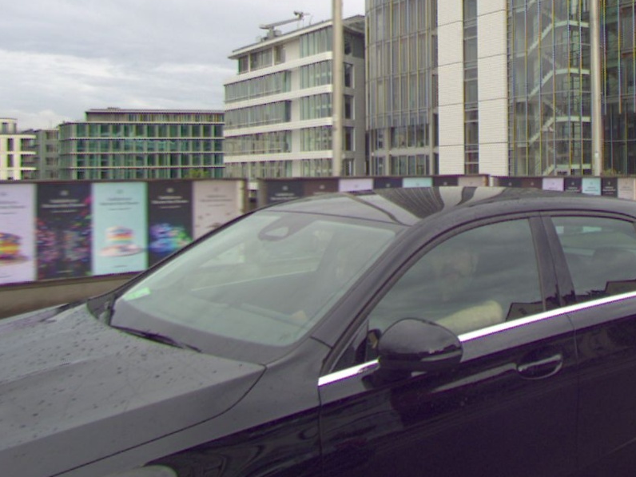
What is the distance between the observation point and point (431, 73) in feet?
243

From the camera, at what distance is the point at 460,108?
70.3 m

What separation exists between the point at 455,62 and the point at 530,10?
8.85m

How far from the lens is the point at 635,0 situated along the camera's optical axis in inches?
2363

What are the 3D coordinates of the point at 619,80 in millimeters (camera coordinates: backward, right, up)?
(-61782, 25005, 12392)

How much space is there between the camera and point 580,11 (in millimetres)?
58535

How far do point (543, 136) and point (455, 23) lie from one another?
47.0 feet

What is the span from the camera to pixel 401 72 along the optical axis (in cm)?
7785

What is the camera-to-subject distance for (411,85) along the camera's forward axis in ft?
251

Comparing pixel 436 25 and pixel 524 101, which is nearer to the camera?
pixel 524 101

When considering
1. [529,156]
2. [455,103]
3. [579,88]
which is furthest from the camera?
[455,103]

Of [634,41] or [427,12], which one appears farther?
[427,12]

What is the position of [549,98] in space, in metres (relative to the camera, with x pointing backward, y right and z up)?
(-63.56, 19.50, 11.15)

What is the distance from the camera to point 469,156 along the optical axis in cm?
7091

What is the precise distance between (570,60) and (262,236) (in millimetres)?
59865

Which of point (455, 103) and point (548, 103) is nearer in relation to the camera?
point (548, 103)

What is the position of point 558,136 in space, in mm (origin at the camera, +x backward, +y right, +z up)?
(-59974, 19124, 7656)

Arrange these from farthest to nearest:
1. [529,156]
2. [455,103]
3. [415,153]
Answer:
[415,153] > [455,103] > [529,156]

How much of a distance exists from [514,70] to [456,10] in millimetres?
9541

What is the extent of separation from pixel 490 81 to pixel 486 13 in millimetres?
5789

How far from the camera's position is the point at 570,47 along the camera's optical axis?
58.4m

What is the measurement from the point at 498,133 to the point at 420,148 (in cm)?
1209

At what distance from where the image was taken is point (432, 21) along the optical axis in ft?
242
